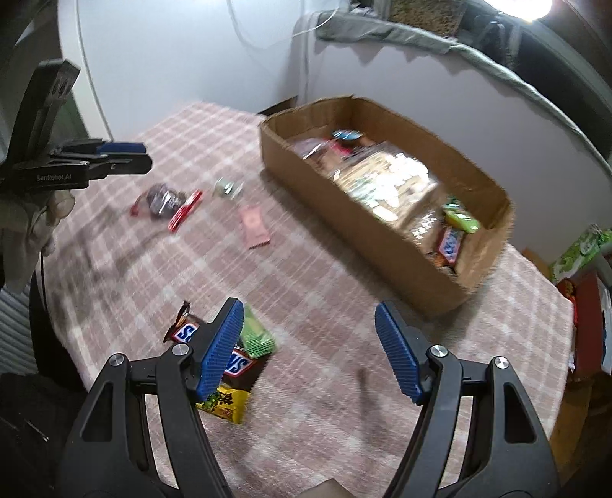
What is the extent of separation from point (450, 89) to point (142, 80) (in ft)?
2.341

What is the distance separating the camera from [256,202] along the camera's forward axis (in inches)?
9.63

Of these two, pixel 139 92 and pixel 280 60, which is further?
pixel 280 60

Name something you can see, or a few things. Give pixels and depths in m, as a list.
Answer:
- pink packet [254, 226]: 0.222 m
- cardboard box [383, 249]: 0.172 m
- small green candy [228, 188]: 0.254 m
- green packet [258, 339]: 0.154 m
- yellow packet [224, 406]: 0.124 m

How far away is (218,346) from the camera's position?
79 millimetres

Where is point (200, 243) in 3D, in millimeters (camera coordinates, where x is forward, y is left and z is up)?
(212, 103, -2)

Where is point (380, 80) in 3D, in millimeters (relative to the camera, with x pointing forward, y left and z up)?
(537, -209, 462)

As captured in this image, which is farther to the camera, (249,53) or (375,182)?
(249,53)

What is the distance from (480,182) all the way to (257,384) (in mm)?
301

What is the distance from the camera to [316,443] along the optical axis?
120 mm

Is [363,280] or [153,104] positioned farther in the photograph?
[153,104]

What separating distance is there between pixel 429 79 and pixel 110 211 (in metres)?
0.733

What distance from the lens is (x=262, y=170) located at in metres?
0.275

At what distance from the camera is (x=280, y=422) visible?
0.422 ft

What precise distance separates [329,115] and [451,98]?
43.5cm

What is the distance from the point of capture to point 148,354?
145mm

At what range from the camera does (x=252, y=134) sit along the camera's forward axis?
32.3cm

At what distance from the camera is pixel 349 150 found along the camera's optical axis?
25.9 centimetres
